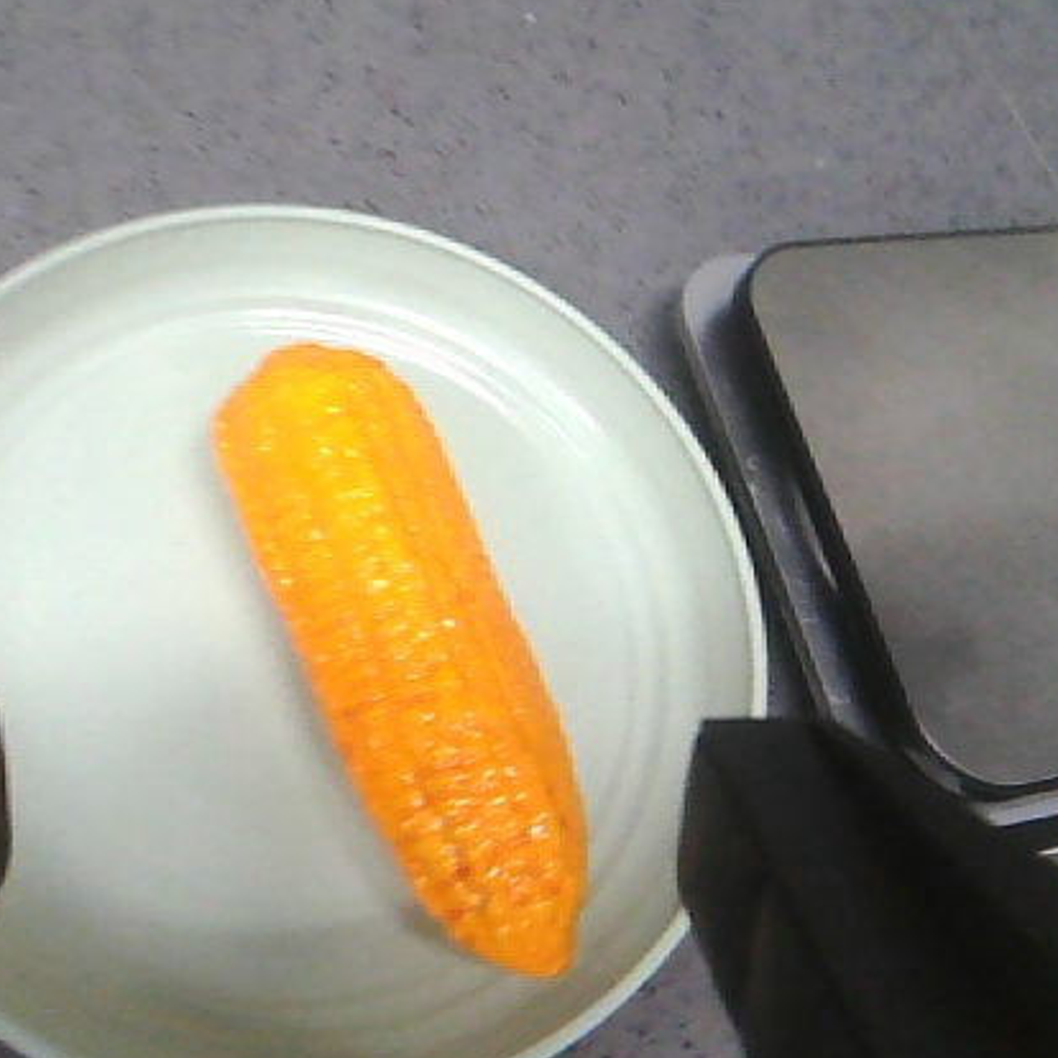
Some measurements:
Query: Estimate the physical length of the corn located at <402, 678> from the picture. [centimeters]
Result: 13.5 cm
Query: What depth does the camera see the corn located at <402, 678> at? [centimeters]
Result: 24.1 cm
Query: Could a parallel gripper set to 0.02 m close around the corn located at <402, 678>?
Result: nope
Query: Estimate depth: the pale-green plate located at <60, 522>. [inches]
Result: 11.0 in
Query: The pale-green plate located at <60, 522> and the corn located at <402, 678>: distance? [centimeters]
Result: 8.9 cm
